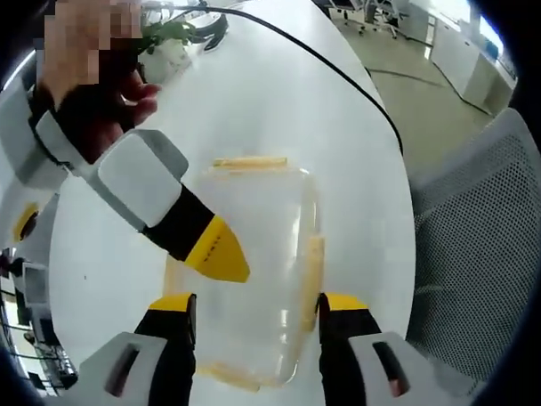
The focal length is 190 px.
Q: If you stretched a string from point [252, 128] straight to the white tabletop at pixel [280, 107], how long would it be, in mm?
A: The distance is about 55 millimetres.
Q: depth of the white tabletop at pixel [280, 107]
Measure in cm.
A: 25.5 centimetres.
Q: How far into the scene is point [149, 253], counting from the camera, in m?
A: Somewhere near 0.227 metres.
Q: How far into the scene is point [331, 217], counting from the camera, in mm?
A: It's about 189 millimetres away.
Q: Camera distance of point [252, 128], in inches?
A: It's roughly 9.9 inches from the lens.
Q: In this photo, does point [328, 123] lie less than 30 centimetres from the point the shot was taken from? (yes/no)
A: yes
